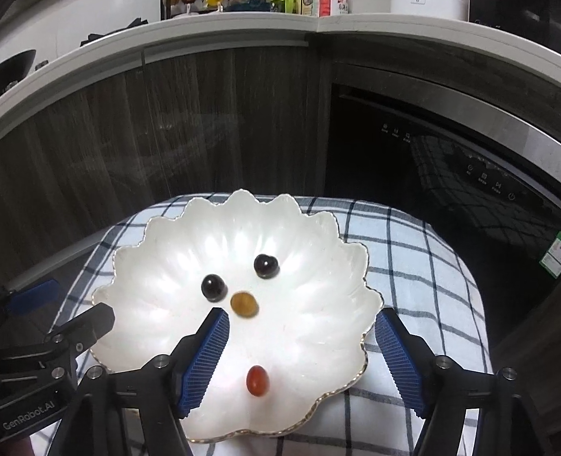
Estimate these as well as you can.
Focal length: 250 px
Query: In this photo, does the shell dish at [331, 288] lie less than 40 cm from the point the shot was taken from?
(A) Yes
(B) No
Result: A
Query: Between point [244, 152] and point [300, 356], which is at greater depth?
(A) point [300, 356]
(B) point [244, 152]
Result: B
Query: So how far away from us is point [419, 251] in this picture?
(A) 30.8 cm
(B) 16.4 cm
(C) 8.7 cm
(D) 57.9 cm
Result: A
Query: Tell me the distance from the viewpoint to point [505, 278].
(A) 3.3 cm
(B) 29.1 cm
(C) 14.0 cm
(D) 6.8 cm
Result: B
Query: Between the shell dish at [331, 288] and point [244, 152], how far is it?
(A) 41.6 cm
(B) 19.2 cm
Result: A
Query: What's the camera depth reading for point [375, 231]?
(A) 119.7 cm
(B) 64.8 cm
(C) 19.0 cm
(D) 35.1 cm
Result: D
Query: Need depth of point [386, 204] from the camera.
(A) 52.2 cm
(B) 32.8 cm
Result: A
